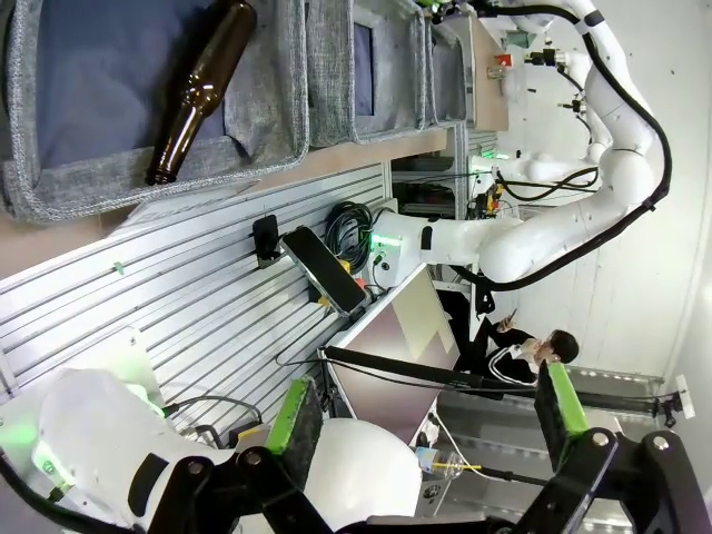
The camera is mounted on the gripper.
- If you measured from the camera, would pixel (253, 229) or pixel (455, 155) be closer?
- pixel (253, 229)
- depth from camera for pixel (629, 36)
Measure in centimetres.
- 236 cm
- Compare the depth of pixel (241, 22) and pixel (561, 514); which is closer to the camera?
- pixel (561, 514)
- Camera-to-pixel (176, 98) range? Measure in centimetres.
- 30 cm
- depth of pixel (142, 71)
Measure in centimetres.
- 29 cm
